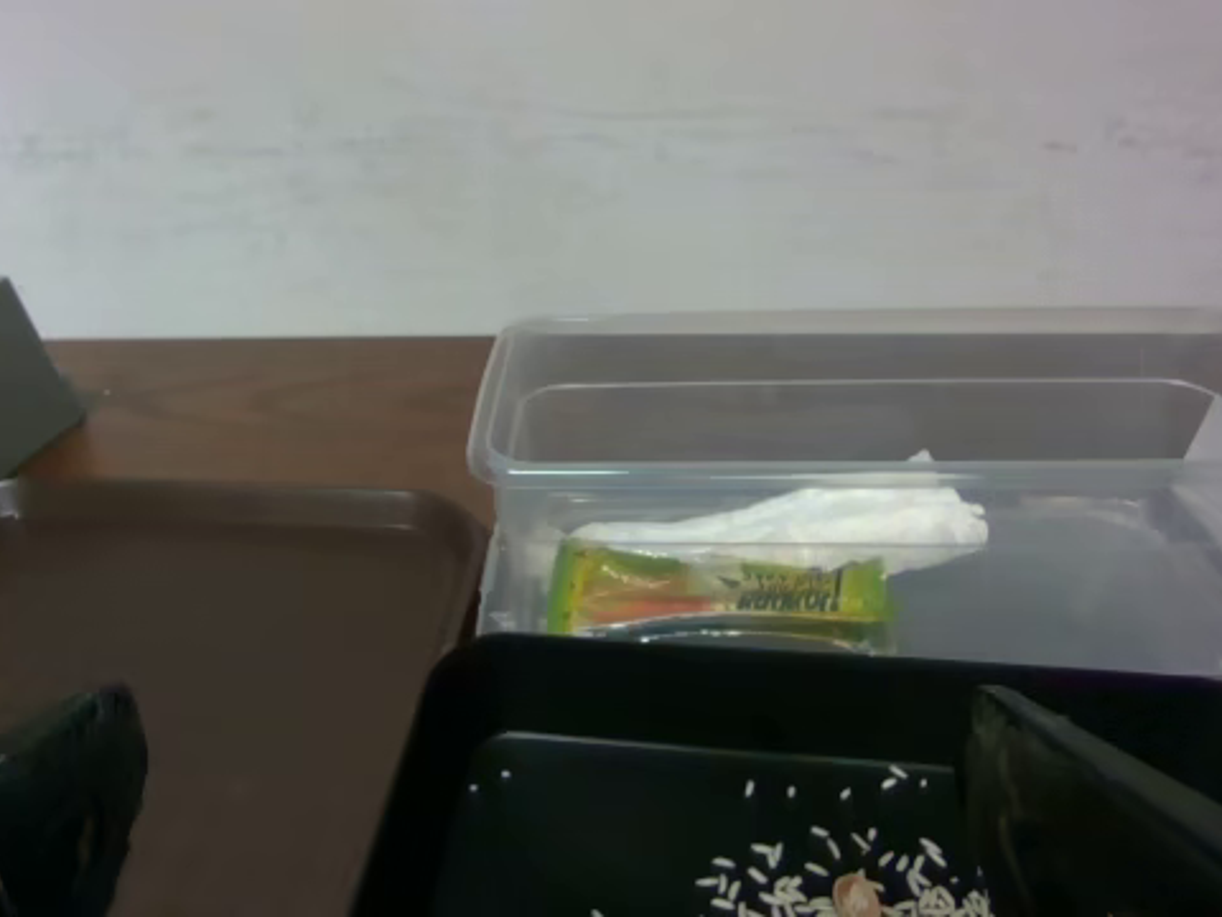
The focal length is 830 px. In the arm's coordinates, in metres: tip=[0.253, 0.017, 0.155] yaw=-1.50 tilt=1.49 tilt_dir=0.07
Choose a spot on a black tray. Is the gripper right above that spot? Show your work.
Black tray: at (589, 747)
Where the gripper would land: below the image
Error right in the image: about 0.004 m
Error up in the image: about 0.140 m
Image right, in the arm's axes = (cos(yaw), sin(yaw)) = (cos(-1.50), sin(-1.50)) = (0.071, -0.997)
Image up, in the arm's axes = (-sin(yaw), cos(yaw)) = (0.997, 0.071)
Move = error right * image right + error up * image up = 0.004 * (0.071, -0.997) + 0.140 * (0.997, 0.071) = (0.140, 0.006) m
Goal = tip + move = (0.253, 0.017) + (0.140, 0.006) = (0.393, 0.023) m
Distance to move = sqrt(0.140^2 + 0.006^2) = 0.140 m
Lined up (within 0.02 m)? 0.140 >= 0.02, so no
